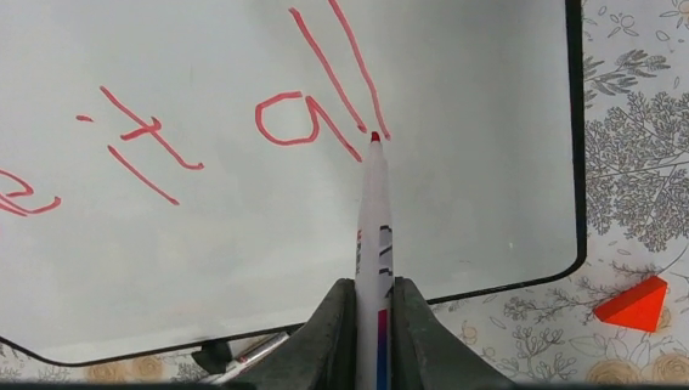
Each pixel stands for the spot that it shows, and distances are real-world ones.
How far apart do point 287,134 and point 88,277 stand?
0.18 meters

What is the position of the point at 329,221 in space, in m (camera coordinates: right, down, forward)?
(-0.008, 0.015, 0.290)

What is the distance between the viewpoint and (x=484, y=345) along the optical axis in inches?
14.69

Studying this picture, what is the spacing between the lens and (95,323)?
37.6cm

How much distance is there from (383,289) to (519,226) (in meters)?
0.19

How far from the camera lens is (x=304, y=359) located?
8.7 centimetres

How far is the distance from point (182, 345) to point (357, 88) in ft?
0.90

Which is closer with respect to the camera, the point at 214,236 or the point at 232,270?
the point at 214,236

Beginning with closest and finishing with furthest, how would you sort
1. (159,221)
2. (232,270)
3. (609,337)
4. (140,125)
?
(140,125) < (159,221) < (232,270) < (609,337)

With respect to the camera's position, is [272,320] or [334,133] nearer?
[334,133]

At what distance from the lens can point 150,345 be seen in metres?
0.40

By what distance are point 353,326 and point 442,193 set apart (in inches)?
6.72

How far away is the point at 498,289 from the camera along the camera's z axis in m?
0.34

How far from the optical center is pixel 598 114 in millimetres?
346

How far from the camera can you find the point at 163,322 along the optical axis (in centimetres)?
37.5

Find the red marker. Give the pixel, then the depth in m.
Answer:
[374,207], 0.147 m

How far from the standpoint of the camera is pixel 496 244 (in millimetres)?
307

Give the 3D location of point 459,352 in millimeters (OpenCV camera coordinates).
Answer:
(20, 27, 88)
